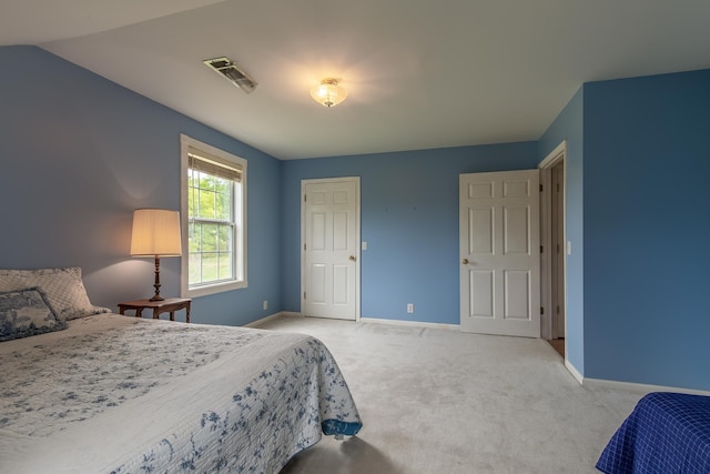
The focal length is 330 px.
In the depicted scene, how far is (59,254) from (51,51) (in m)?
1.34

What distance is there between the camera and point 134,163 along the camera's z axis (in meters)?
2.74

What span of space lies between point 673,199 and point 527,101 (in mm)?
1332

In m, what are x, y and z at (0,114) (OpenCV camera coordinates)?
(-2.08, -0.72, 1.93)

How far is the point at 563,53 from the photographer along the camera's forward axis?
2.17 metres

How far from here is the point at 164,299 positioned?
9.06 feet

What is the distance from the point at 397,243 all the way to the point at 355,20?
2990mm

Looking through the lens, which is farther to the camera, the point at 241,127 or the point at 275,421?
the point at 241,127

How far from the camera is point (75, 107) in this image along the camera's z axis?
2318 mm

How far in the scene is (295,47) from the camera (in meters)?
2.08

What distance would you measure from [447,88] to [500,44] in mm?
612

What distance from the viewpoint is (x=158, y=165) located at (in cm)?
296

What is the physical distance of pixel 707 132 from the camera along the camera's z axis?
93.4 inches

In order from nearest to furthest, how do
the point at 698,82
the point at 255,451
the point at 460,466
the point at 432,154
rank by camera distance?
the point at 255,451 < the point at 460,466 < the point at 698,82 < the point at 432,154

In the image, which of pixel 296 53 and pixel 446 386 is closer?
pixel 296 53

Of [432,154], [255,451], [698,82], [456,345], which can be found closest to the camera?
[255,451]

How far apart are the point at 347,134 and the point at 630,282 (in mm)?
2983

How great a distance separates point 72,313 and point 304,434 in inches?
62.7

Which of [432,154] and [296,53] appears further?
[432,154]

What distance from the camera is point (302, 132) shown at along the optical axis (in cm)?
374

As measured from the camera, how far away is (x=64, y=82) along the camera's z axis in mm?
2250

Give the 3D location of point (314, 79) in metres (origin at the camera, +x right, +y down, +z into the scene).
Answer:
(-0.31, -1.19, 2.49)

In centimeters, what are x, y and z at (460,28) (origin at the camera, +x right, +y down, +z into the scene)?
(62, -122, 192)
